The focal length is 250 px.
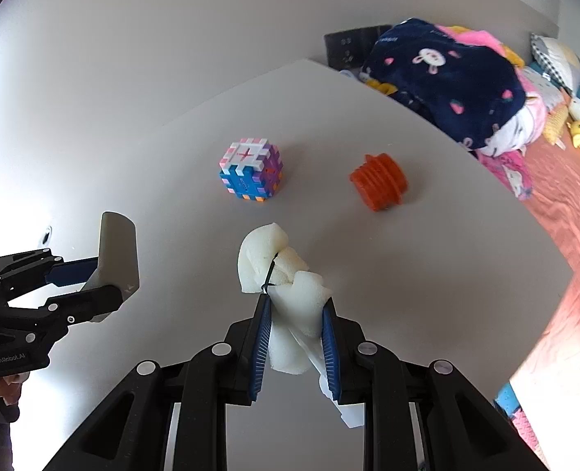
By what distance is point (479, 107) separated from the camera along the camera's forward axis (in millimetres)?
250

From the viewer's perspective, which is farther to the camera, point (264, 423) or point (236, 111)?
point (236, 111)

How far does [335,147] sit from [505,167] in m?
0.430

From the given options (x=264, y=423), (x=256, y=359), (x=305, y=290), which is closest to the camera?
(x=256, y=359)

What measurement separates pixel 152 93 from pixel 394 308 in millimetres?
410

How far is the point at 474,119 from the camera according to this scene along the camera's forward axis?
26.4cm

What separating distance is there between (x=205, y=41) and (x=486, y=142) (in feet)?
1.470

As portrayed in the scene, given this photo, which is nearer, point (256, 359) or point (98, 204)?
point (256, 359)

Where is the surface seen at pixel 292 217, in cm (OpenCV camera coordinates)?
(0.2, -1.4, 20.4)

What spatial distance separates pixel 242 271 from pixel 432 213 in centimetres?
15.3

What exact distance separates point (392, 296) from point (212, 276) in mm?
137

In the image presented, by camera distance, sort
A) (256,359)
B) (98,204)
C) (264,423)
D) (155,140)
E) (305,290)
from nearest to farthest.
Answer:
(256,359) < (305,290) < (264,423) < (98,204) < (155,140)

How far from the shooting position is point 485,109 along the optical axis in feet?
0.807

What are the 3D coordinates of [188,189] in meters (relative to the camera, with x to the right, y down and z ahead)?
(-0.108, -0.049, 0.249)

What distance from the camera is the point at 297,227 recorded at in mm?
199

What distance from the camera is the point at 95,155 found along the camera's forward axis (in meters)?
0.307

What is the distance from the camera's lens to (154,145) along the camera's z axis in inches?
12.58

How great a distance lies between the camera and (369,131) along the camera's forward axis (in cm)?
23.8

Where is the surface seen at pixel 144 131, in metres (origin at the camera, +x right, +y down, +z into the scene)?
(-0.237, -0.168, 0.333)

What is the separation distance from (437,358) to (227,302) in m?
0.155

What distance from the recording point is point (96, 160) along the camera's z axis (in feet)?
1.033

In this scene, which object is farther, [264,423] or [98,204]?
[98,204]

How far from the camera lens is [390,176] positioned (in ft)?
0.524
